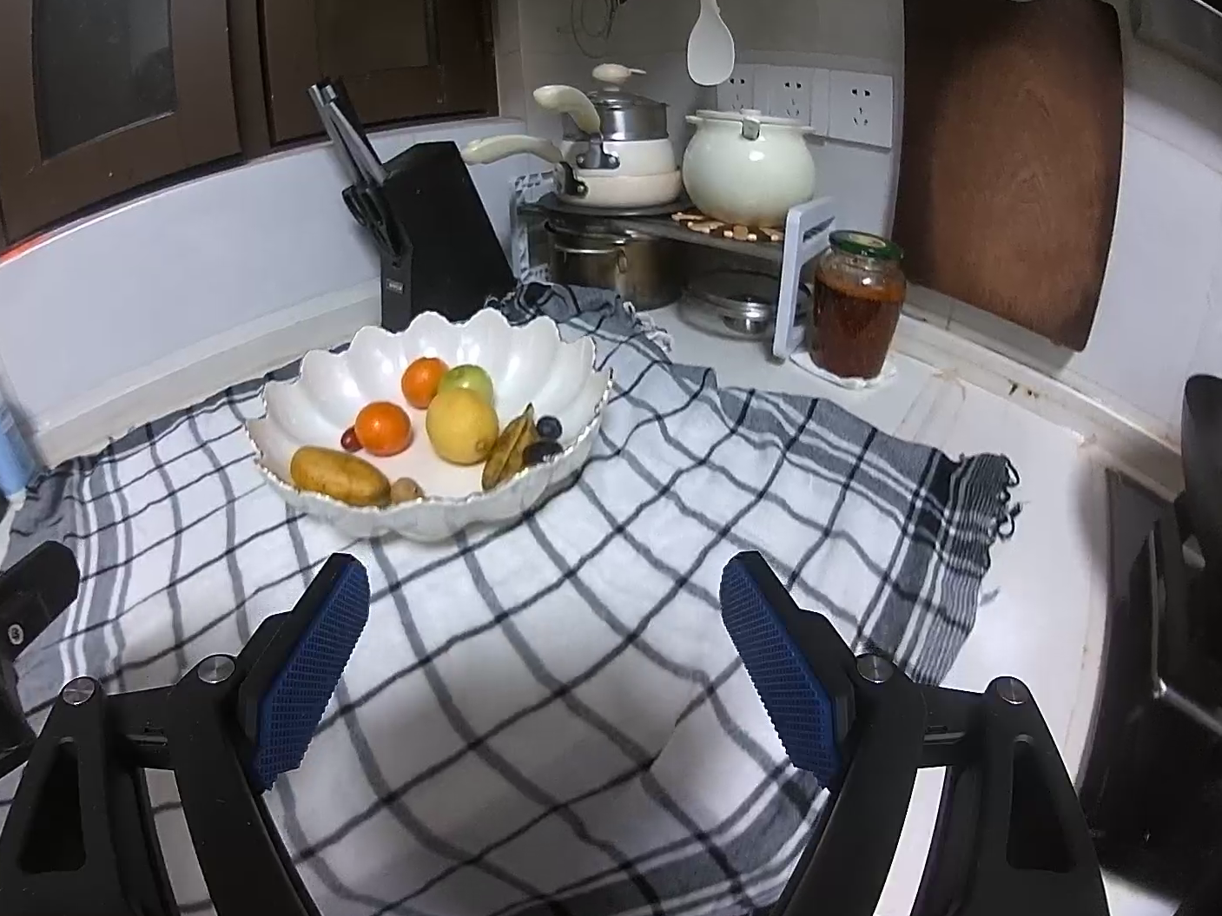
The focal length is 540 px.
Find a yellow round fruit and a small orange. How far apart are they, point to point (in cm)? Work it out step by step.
Yellow round fruit: pixel (460, 420), depth ≈ 38.6 cm
Small orange: pixel (384, 424), depth ≈ 40.7 cm
Difference in the image plane ≈ 6.5 cm
Depth difference = 40.7 - 38.6 = 2.1 cm
Total distance = √(difference in the image plane² + depth difference²) = √(6.5² + 2.1²) = 6.8 cm
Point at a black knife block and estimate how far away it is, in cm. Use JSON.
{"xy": [451, 263], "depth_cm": 61.0}
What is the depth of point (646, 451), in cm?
42.1
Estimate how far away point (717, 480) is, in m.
0.389
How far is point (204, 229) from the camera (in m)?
0.506
